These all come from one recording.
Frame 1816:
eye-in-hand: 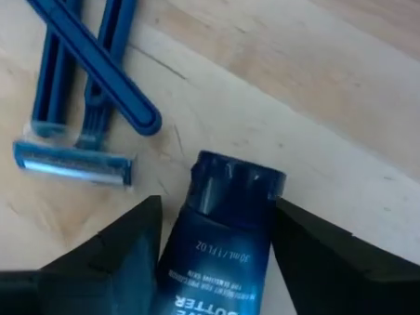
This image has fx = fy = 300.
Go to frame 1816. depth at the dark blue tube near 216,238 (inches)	3.3
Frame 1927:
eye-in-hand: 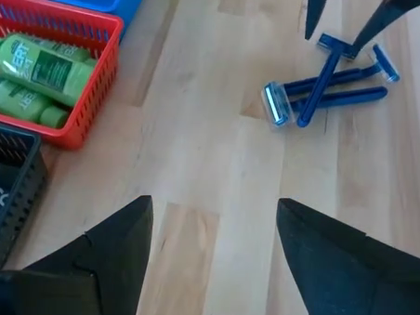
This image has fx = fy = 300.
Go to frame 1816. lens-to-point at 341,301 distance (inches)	2.6
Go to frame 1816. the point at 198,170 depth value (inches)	3.7
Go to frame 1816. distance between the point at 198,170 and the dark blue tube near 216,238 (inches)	0.8
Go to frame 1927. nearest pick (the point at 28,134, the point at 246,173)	point at 28,134
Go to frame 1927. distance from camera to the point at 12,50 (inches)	8.8
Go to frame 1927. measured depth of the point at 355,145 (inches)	10.8
